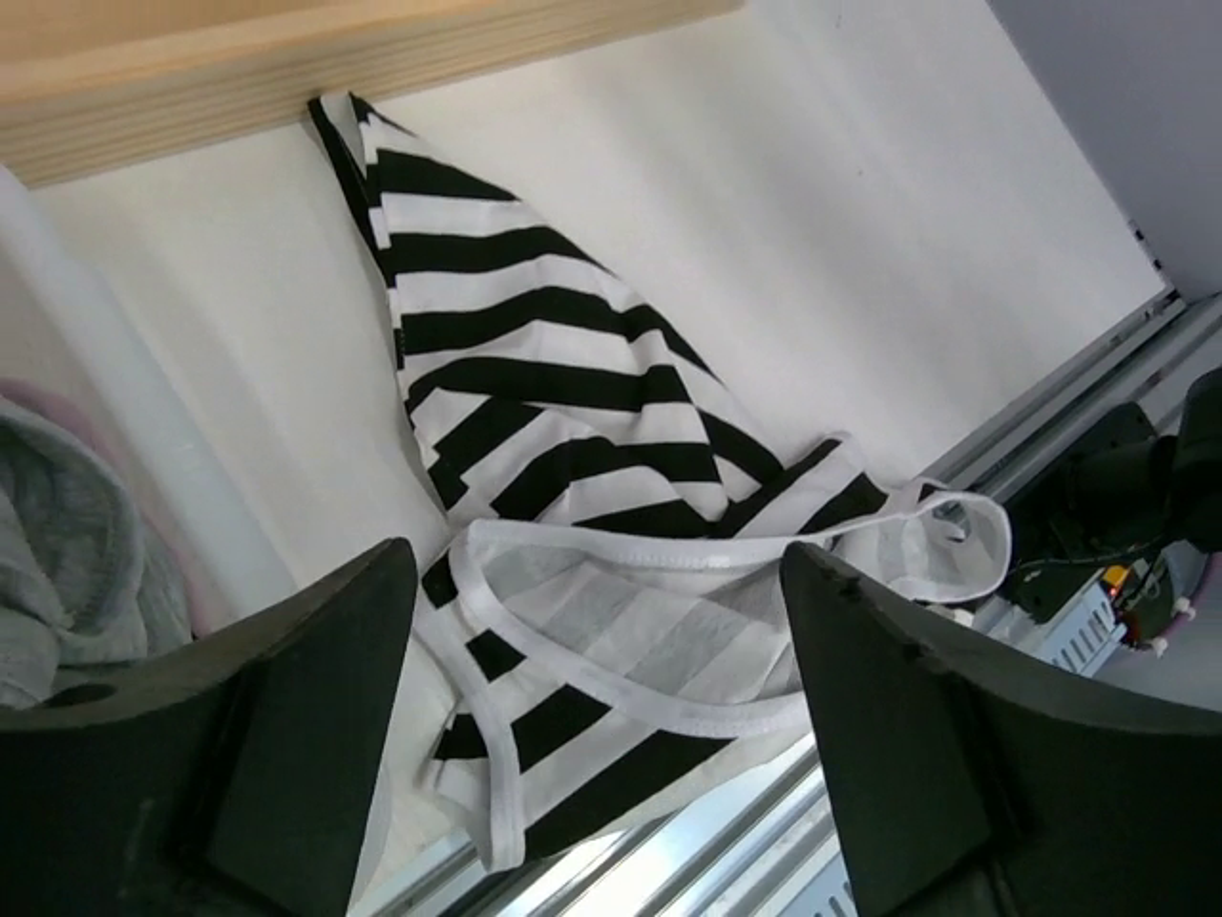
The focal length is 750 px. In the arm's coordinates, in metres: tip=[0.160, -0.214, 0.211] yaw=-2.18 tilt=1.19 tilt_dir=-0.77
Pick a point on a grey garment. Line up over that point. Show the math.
Grey garment: at (90, 583)
Going straight down, the gripper lands at: (449, 627)
Error right in the image ≈ -0.110 m
Error up in the image ≈ 0.000 m
Image right, in the arm's axes = (cos(yaw), sin(yaw)) = (cos(-2.18), sin(-2.18)) = (-0.572, -0.820)
Image up, in the arm's axes = (-sin(yaw), cos(yaw)) = (0.820, -0.572)
Move = error right × image right + error up × image up = -0.110 × (-0.572, -0.820) + 0.000 × (0.820, -0.572) = (0.063, 0.090) m
Target = tip + move = (0.160, -0.214) + (0.063, 0.090) = (0.223, -0.124) m
Distance to move = √(0.063² + 0.090²) = 0.110 m
Lined up before the move (within 0.02 m)? 0.110 ≥ 0.02, so no
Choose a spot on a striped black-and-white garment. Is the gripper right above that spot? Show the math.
Striped black-and-white garment: at (604, 629)
Going straight down, the gripper lands at: (449, 627)
Error right in the image ≈ 0.057 m
Error up in the image ≈ -0.002 m
Image right, in the arm's axes = (cos(yaw), sin(yaw)) = (cos(-2.18), sin(-2.18)) = (-0.572, -0.820)
Image up, in the arm's axes = (-sin(yaw), cos(yaw)) = (0.820, -0.572)
Move = error right × image right + error up × image up = 0.057 × (-0.572, -0.820) + (-0.002) × (0.820, -0.572) = (-0.034, -0.046) m
Target = tip + move = (0.160, -0.214) + (-0.034, -0.046) = (0.126, -0.260) m
Distance to move = √((-0.034)² + (-0.046)²) = 0.057 m
Lined up (within 0.02 m)? 0.057 ≥ 0.02, so no
